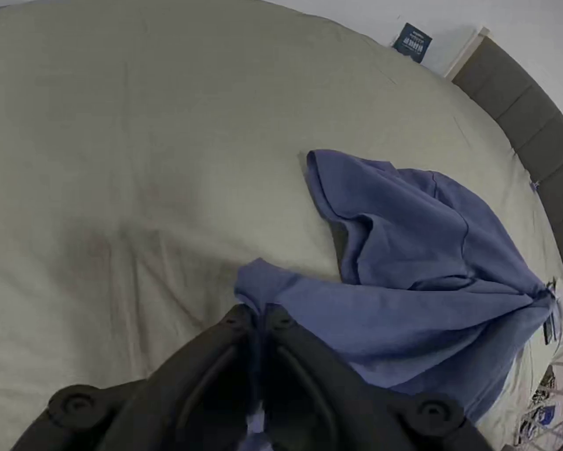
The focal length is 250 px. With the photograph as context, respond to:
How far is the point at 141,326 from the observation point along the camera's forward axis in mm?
134

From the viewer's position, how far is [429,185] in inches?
11.32

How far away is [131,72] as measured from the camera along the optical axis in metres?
0.223

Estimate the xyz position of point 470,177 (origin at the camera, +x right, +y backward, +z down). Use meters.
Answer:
(0.377, -0.401, -0.086)

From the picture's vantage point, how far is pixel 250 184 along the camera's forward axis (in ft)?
0.689

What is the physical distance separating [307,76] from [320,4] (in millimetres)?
583

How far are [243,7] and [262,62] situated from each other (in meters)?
0.348

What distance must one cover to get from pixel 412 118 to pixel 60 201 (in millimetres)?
535

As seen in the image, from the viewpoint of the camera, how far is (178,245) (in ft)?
0.542

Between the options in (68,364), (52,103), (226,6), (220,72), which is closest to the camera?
(68,364)

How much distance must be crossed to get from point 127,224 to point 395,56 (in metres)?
0.904

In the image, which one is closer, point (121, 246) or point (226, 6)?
point (121, 246)

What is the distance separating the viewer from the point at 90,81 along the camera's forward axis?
7.71 inches

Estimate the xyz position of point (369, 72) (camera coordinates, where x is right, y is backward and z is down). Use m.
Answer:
(0.204, -0.463, -0.332)

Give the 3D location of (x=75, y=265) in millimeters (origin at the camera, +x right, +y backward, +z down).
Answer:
(-138, -130, 31)

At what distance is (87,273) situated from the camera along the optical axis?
132mm

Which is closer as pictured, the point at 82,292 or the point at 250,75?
the point at 82,292

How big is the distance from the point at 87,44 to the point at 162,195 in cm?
31.2

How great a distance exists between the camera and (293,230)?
205mm

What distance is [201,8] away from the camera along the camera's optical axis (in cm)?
39.2

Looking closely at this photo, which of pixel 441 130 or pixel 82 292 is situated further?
pixel 441 130

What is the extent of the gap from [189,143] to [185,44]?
0.219 meters

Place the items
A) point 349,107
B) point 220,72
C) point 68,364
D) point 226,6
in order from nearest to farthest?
point 68,364 < point 220,72 < point 349,107 < point 226,6
